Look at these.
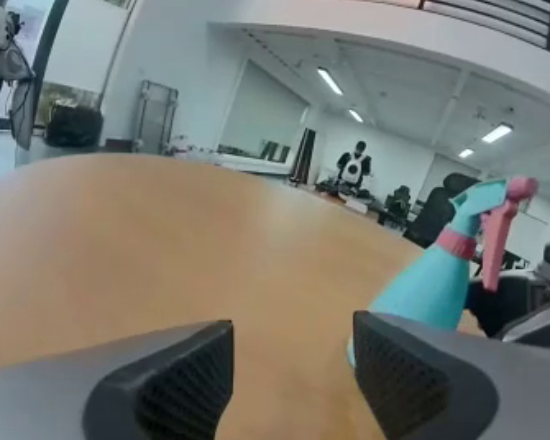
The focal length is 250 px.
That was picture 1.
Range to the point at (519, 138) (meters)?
2.79m

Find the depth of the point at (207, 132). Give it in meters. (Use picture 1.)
4.28m

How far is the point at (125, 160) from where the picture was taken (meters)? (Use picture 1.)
0.51m

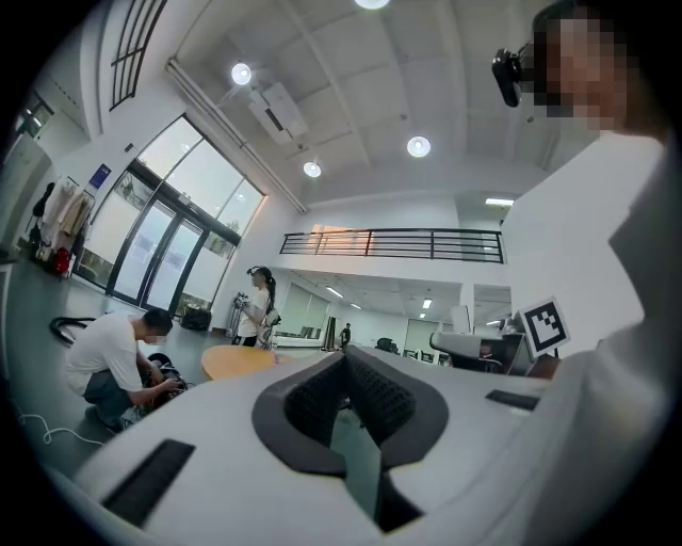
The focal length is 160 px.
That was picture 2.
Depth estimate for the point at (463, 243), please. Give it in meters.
2.89m

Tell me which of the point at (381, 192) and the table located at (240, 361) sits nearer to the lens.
the table located at (240, 361)

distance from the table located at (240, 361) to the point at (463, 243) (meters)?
4.00m

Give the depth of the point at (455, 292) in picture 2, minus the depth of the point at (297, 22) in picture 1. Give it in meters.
1.00m

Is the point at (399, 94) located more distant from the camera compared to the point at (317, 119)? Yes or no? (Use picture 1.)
no

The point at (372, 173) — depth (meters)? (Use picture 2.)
4.34m

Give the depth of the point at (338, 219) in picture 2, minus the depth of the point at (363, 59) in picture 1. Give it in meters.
1.52m

